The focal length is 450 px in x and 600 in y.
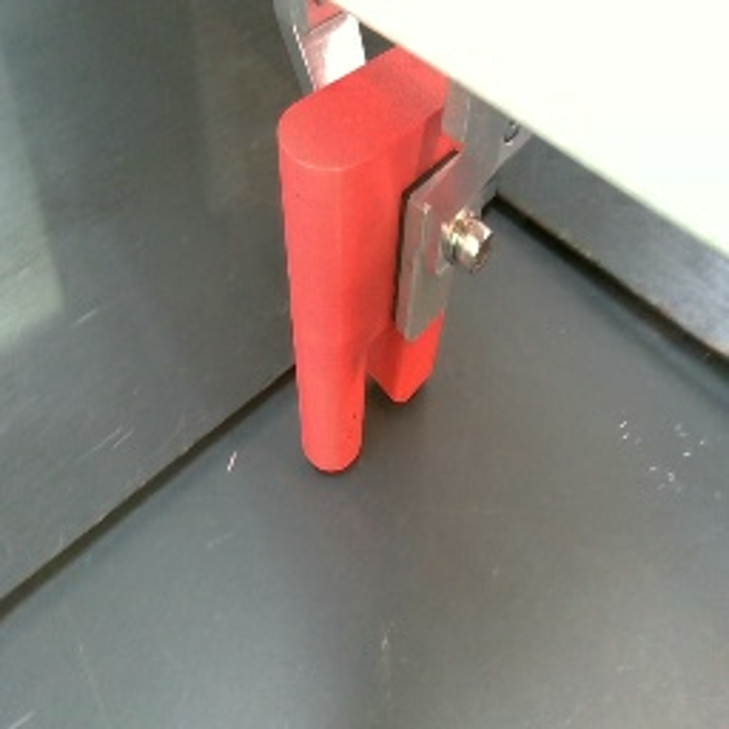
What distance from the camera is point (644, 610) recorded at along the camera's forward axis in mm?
153

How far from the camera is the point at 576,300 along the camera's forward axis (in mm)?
227

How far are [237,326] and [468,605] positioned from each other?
0.12 m

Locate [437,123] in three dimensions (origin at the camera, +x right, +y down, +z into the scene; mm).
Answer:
(23, -51, 124)

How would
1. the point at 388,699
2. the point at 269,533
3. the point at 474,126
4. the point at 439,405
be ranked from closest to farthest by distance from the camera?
the point at 474,126
the point at 388,699
the point at 269,533
the point at 439,405

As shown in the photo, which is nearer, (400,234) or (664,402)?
(400,234)

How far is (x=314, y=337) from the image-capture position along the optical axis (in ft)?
0.46

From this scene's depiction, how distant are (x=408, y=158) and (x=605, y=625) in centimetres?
13.3

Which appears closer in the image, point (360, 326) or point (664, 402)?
point (360, 326)

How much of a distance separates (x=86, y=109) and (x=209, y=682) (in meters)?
0.15

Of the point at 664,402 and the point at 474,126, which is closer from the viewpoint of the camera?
the point at 474,126

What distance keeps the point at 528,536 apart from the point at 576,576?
0.061ft

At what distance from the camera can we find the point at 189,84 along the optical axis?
172 millimetres

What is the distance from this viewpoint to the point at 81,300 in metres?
0.16

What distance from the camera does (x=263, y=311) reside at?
0.617ft

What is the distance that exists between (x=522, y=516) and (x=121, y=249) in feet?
0.55

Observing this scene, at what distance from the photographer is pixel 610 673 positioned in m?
0.14

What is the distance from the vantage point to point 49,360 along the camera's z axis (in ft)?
0.50

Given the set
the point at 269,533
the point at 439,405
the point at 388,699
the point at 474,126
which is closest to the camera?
the point at 474,126

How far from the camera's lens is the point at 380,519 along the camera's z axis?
170 millimetres

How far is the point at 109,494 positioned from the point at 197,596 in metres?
0.04

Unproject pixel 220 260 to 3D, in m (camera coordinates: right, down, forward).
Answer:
(-0.054, -0.032, 0.179)

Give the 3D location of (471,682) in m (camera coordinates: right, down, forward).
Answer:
(0.037, 0.076, 0.143)
